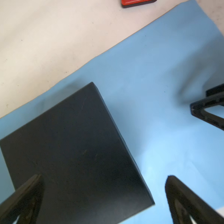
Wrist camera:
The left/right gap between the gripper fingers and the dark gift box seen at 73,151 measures thirty-two millimetres left.
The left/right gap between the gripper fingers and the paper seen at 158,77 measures eighty-eight millimetres right.
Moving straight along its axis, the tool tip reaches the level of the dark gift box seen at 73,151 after forty millimetres.
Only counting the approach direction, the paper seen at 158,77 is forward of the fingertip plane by one hundred thirty-seven millimetres.
